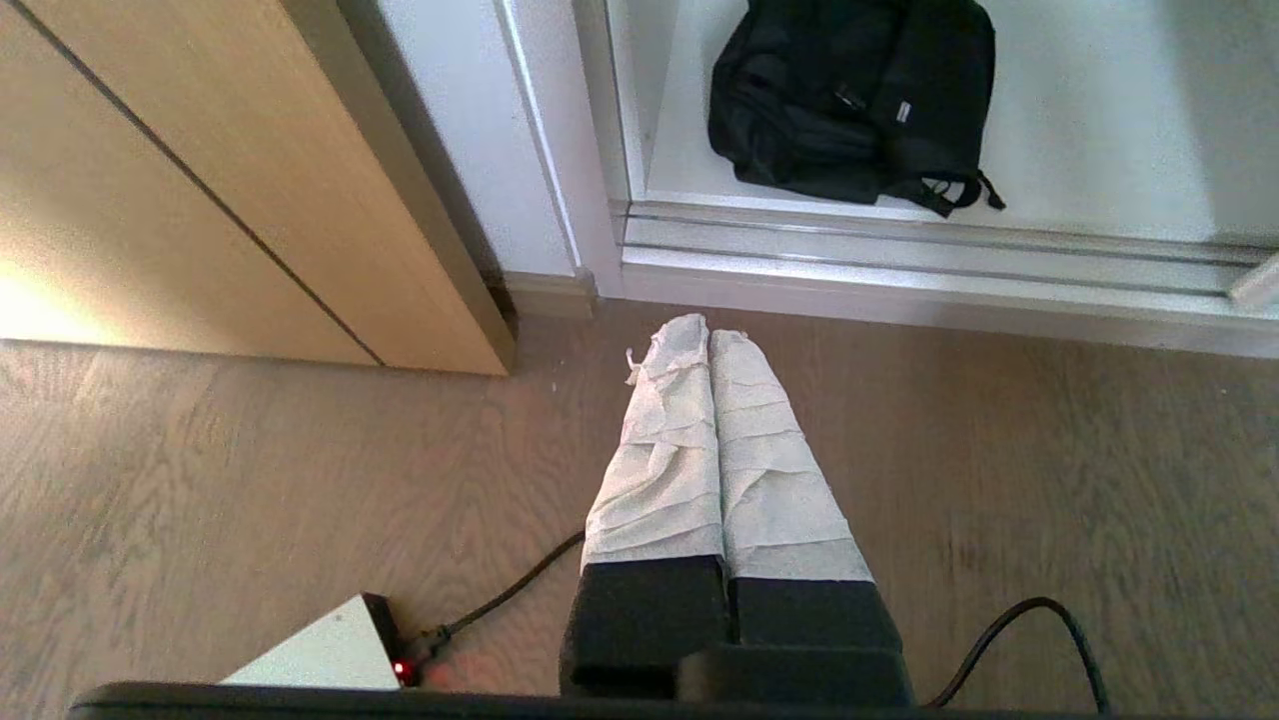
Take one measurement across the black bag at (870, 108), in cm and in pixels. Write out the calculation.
Physical size ≈ 34.5 cm
Endpoints: (709, 108), (987, 108)
Size in pixels = 987 − 709 = 278 px
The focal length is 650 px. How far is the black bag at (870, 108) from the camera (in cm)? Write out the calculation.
Depth = focal length × physical size / size in pixels = 650 × 34.5 / 278 = 80.7 cm
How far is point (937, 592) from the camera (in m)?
0.668
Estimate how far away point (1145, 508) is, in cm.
69.0
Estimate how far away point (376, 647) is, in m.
0.627
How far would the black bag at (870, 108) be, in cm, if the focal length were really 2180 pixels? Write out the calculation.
Depth = focal length × physical size / size in pixels = 2180 × 34.5 / 278 = 270.5 cm
